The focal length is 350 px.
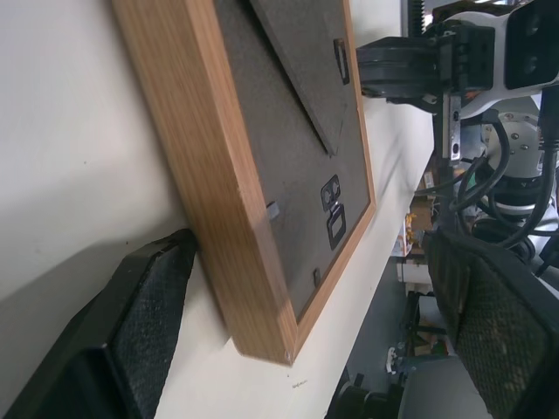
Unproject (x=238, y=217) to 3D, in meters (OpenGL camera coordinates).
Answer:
(-0.010, -0.002, -0.088)

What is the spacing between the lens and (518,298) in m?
0.06

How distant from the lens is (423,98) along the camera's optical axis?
0.711 ft

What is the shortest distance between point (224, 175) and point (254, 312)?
42 mm

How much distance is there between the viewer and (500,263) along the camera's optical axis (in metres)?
0.07

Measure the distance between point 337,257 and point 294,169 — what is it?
2.17 inches

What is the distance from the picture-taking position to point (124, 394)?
61mm

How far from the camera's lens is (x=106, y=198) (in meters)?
0.08

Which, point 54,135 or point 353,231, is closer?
point 54,135

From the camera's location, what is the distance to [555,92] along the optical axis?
168 millimetres

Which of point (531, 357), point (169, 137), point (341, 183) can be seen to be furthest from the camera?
point (341, 183)

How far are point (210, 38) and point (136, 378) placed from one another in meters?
0.07

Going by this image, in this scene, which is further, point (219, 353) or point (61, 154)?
point (219, 353)

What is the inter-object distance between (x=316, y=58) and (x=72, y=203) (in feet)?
0.31

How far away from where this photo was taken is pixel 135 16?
0.08 meters

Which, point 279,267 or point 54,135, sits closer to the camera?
point 54,135

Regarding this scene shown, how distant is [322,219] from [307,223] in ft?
0.05

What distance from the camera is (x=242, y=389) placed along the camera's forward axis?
0.12 m

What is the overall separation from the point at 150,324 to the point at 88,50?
6.2 centimetres

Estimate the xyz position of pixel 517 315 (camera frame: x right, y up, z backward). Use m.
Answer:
(0.044, -0.019, -0.063)

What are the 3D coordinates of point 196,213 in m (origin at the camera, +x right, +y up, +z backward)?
(-0.023, -0.001, -0.094)

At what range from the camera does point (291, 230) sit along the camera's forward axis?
0.11 meters

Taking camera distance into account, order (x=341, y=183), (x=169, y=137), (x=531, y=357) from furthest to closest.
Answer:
1. (x=341, y=183)
2. (x=169, y=137)
3. (x=531, y=357)
